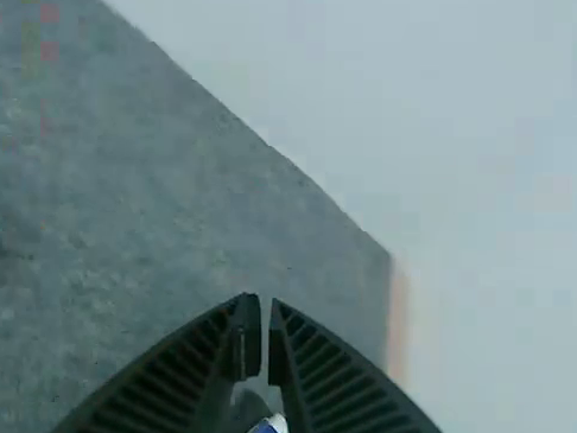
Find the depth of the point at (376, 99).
554 mm.
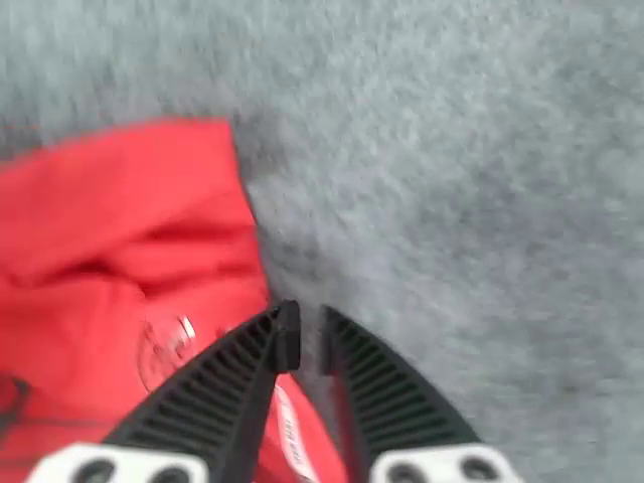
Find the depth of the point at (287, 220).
203 mm.
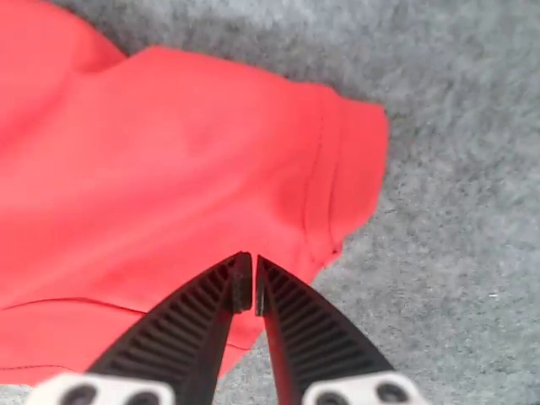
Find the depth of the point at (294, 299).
108 mm.
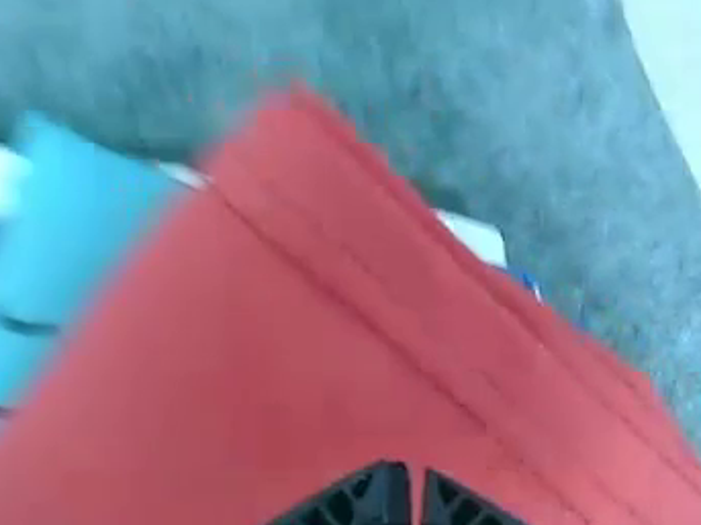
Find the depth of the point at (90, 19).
239 mm.
